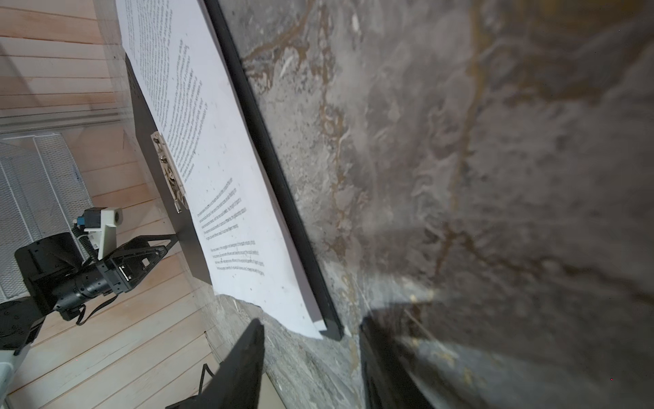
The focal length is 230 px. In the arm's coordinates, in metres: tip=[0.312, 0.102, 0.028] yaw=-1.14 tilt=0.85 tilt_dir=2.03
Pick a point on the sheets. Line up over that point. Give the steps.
Sheets: pixel (310, 326)
Going straight down, the gripper lands at: (339, 303)
Gap right in the image: about -0.013 m
Gap up in the image: about -0.024 m
Image right, in the arm's axes = (cos(yaw), sin(yaw)) = (cos(-1.14), sin(-1.14)) = (0.418, -0.909)
Image up, in the arm's axes = (-sin(yaw), cos(yaw)) = (0.909, 0.418)
Move = gap right * image right + gap up * image up = -0.013 * (0.418, -0.909) + (-0.024) * (0.909, 0.418) = (-0.027, 0.002) m
Goal = tip + move = (0.312, 0.102) + (-0.027, 0.002) = (0.285, 0.104) m
Distance to move = sqrt((-0.027)^2 + 0.002^2) = 0.027 m
Lined up already (within 0.02 m)? 0.027 >= 0.02, so no
